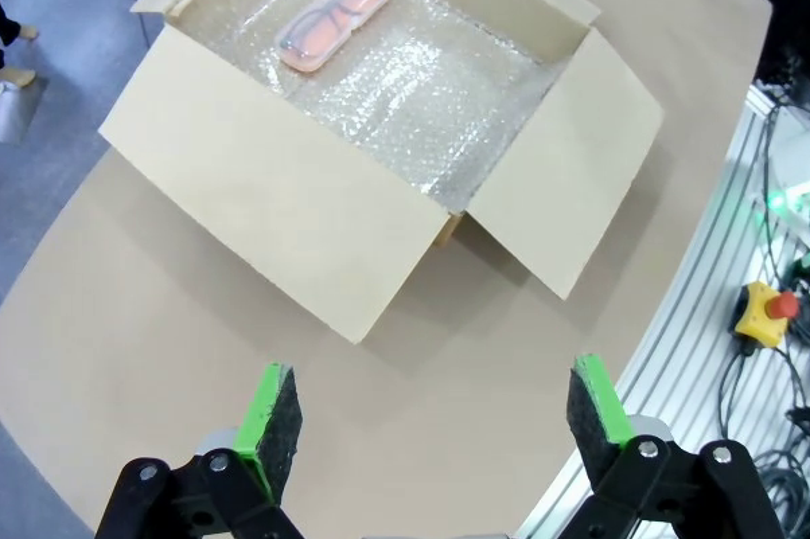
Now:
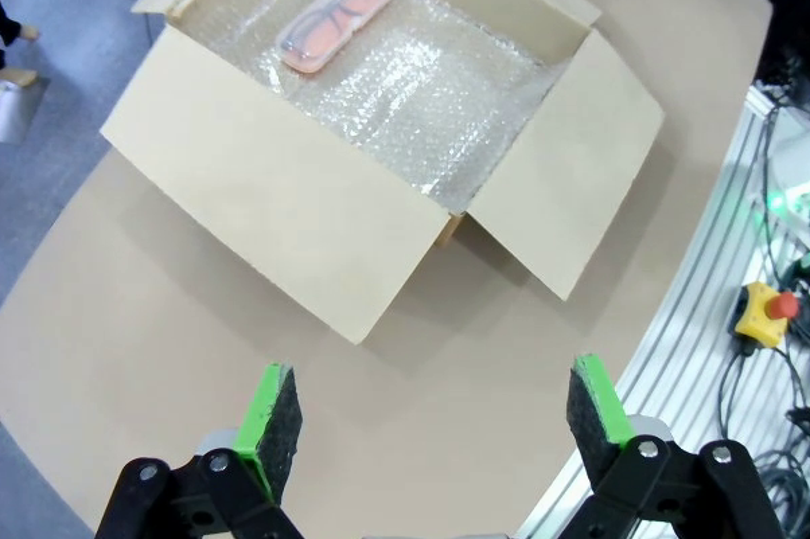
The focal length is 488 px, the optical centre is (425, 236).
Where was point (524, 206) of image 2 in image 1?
[523, 205]
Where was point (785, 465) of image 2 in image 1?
[785, 465]
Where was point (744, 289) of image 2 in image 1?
[745, 289]
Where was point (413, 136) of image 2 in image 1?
[412, 135]
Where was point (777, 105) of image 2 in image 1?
[777, 104]
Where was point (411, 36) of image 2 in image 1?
[410, 36]
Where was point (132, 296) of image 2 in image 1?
[131, 296]
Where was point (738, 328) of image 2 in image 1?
[738, 328]
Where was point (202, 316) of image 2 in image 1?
[201, 316]
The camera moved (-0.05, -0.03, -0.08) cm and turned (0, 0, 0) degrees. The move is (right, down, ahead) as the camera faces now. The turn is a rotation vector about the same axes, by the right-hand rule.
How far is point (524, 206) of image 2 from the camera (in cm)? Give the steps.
Match in image 1: (523, 205)
Lens distortion: small
Corrected for the turn = (523, 205) rotated by (0, 0, 0) degrees = (523, 205)
Shift in x = 523 - 524 = -1 px, too small to triangulate
Estimated depth ≈ 39.5 cm
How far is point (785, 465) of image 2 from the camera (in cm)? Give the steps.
Match in image 1: (785, 465)
Lens distortion: too large to triangulate
Estimated depth ≈ 58.5 cm
